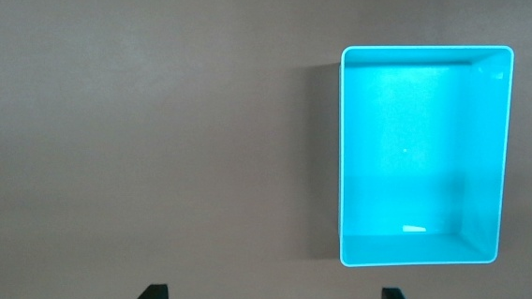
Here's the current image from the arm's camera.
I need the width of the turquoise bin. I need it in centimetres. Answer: 24.8
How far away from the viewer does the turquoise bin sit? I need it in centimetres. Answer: 60.5
